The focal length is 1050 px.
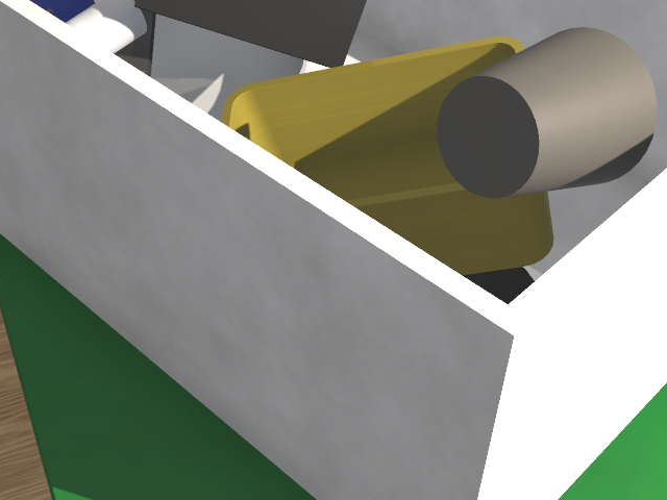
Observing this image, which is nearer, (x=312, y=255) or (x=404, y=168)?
(x=312, y=255)

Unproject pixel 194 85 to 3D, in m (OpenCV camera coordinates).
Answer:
(-0.114, -0.134, 0.858)

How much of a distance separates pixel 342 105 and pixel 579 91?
0.783 ft

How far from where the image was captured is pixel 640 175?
823 mm

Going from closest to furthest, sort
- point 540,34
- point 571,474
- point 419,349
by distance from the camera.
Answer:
point 419,349, point 571,474, point 540,34

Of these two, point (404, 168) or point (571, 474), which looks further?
point (404, 168)

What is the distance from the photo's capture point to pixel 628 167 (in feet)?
1.808

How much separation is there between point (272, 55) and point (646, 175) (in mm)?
311

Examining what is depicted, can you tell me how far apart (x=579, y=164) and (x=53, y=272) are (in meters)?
0.380

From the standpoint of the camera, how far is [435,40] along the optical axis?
906mm

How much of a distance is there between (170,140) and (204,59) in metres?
0.372

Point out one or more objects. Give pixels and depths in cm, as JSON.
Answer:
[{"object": "cup", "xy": [549, 117], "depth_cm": 48.9}]

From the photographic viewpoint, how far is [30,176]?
66.5 cm

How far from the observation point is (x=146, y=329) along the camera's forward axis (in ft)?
2.153

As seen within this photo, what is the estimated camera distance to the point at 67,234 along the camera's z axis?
26.39 inches

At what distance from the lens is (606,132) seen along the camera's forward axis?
0.515 metres

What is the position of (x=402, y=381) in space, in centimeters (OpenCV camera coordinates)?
(3.2, 6.0, 47.7)

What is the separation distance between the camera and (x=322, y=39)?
70.2 cm
